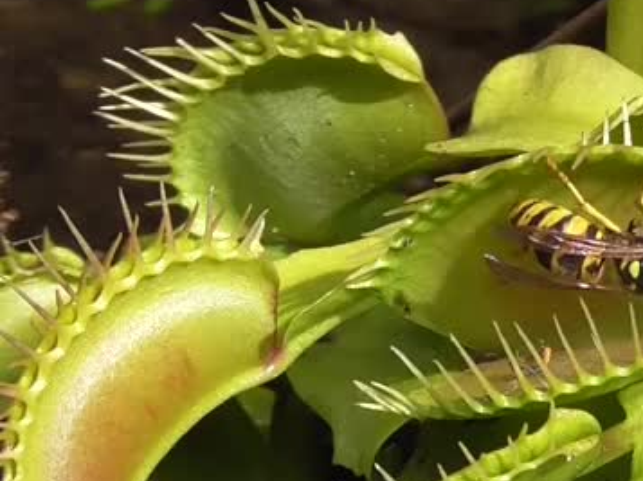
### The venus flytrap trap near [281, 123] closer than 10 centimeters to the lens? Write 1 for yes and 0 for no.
0

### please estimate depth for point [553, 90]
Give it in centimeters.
Looks like 19.4 centimeters.

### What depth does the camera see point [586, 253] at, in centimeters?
17.6 centimeters or so.

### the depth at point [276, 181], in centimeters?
20.0 centimeters.

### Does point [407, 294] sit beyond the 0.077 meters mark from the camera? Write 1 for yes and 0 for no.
1

